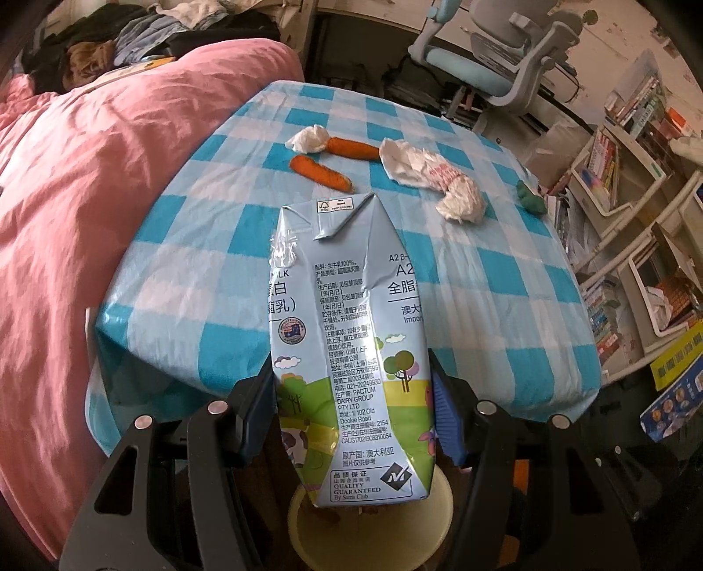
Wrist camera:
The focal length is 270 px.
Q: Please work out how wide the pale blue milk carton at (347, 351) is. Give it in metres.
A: Looks like 0.06 m.
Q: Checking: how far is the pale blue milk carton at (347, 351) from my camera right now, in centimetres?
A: Depth: 10 cm.
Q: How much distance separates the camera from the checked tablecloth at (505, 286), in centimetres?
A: It's roughly 24 cm from the lens.
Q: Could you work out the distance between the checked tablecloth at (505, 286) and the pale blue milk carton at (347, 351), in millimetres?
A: Estimated: 207 mm.
